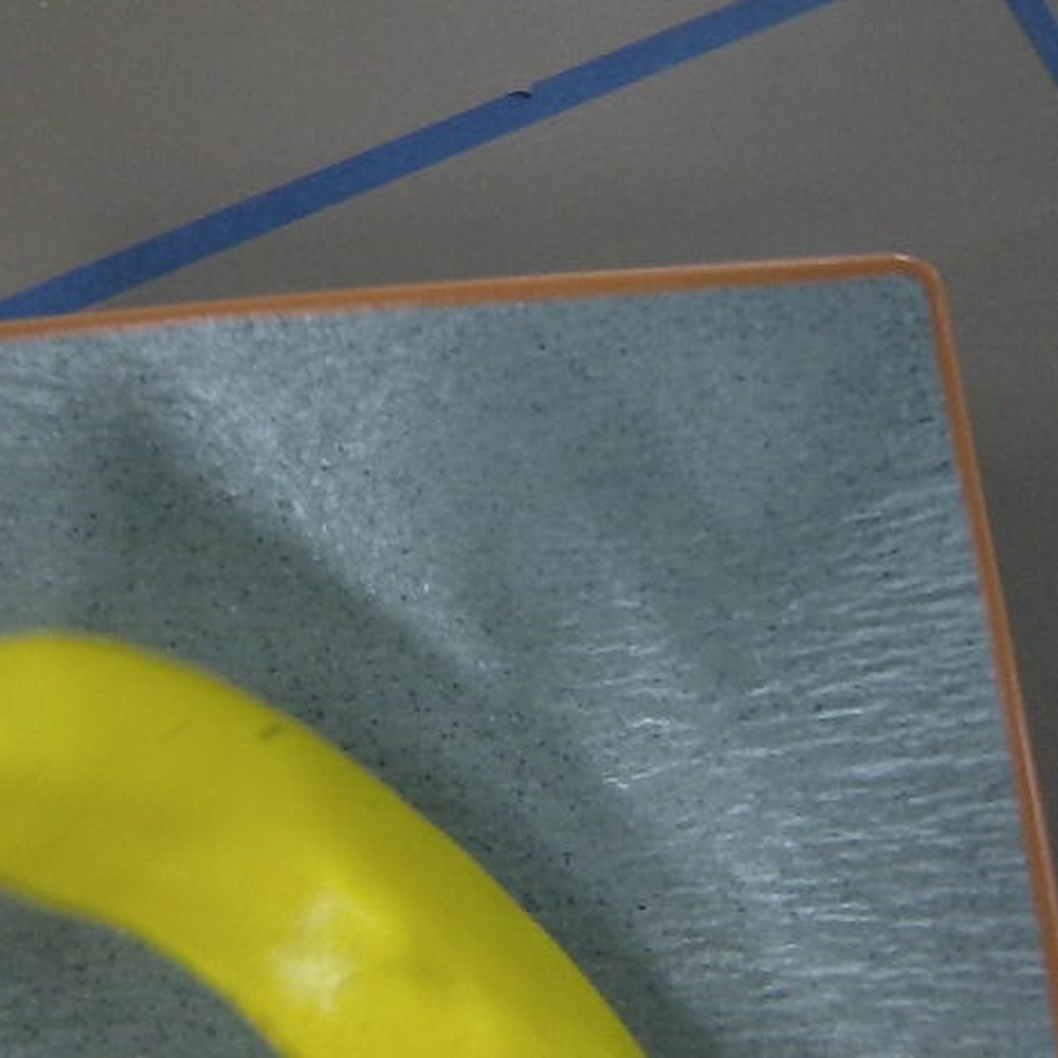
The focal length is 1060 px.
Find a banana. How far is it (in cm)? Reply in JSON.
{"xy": [78, 774], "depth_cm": 17.0}
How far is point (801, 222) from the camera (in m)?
0.271
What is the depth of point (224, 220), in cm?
26.4
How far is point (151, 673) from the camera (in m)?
0.180
